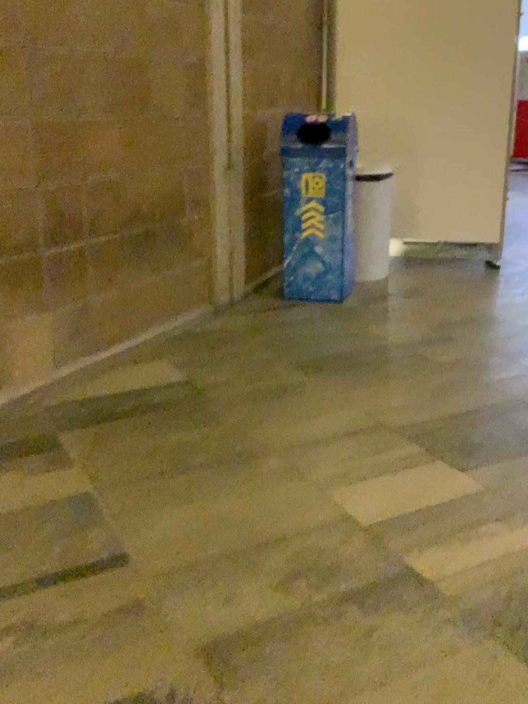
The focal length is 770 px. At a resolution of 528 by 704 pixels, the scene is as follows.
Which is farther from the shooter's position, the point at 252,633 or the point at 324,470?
the point at 324,470

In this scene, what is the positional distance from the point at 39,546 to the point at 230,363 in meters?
1.51

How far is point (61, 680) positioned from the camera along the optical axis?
5.31 feet

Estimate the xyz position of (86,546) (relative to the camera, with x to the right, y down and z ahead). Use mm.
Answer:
(-469, 512, 2075)

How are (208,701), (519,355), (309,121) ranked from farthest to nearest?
1. (309,121)
2. (519,355)
3. (208,701)

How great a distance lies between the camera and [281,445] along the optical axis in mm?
2646

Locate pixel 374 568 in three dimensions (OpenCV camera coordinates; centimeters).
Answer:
(28, 54, 197)

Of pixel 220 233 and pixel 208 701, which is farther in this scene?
pixel 220 233

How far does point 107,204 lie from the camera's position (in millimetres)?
3327

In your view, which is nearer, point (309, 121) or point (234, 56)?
point (234, 56)

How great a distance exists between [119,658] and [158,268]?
91.6 inches

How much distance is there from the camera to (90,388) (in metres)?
3.19

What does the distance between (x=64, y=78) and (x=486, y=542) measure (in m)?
2.27

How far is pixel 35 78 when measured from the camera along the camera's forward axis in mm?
2832

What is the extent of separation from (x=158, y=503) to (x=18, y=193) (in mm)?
1319

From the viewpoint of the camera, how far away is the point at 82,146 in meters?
3.12

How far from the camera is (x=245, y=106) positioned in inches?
169

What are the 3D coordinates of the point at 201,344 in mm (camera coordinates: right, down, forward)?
(-298, -36, 3696)

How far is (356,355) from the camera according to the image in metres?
3.50

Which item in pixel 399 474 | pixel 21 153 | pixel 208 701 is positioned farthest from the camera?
pixel 21 153

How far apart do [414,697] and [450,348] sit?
2219 mm

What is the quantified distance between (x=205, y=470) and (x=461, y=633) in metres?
1.00

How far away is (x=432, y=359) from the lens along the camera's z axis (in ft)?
11.3
